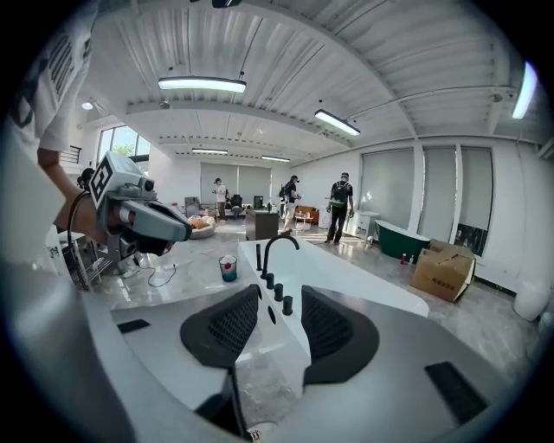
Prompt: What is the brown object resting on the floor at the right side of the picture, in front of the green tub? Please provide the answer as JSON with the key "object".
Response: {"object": "cardboard box"}

Prompt: Is point (x=341, y=225) more in the foreground than point (x=250, y=263)? True or false?
Response: False

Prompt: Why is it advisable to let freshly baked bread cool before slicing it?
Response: Cooling allows the inside of the bread to set, so that it slices cleanly instead of becoming gummy.

Prompt: Give me the depth of point (x=245, y=119).
Response: 2.60m

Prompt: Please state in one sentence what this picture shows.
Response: The picture shows a wide-angle view, from behind a gripper, of a bright, spacious room containing bathtubs and several people.

Prompt: Give me the range from the camera to the faucet near (x=267, y=252).
Response: 0.76m

Prompt: What depth would a depth sensor at the camera report for the cup near (x=228, y=268)?
Response: 1.55m

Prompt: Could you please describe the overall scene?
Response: The scene is a large, bright interior with white walls, a corrugated ceiling and long ceiling lights. A white bathtub stands in front of the gripper, and a green tub and other items are placed farther back. Several people are standing in the room, and part of another person holding a device is visible on the left.

